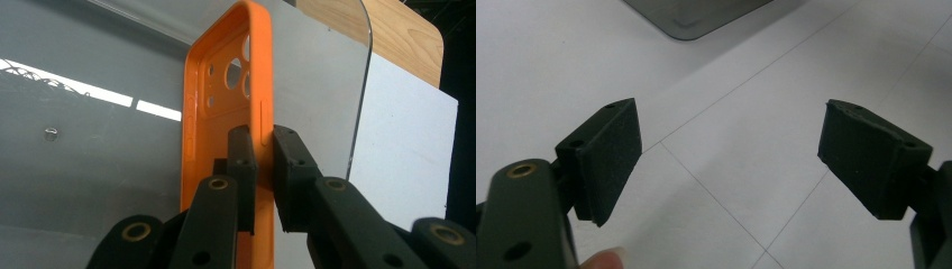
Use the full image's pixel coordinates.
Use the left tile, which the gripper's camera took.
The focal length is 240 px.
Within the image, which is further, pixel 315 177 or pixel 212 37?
pixel 212 37

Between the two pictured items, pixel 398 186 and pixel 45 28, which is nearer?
pixel 45 28

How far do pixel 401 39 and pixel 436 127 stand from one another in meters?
0.108

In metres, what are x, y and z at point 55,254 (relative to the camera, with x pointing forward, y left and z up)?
(0.133, 0.100, -0.066)

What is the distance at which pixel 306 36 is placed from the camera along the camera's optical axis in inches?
8.12

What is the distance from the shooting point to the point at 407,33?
0.288m

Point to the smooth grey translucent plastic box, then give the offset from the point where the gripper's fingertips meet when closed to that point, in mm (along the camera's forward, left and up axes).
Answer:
(84, 140), offset (29, 98, 3)

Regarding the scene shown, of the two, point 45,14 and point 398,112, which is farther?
point 398,112

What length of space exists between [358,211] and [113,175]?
13.5 cm

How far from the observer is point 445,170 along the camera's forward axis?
0.880 ft

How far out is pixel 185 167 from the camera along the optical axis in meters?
0.161

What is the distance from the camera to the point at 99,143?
0.144 m

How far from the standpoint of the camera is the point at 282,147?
85 mm

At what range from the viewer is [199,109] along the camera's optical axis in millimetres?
167

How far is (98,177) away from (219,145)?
2.90 inches

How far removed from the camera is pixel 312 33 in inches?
8.23

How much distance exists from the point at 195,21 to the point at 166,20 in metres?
0.019

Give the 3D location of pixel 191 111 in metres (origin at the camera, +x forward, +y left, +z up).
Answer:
(0.166, 0.031, 0.015)
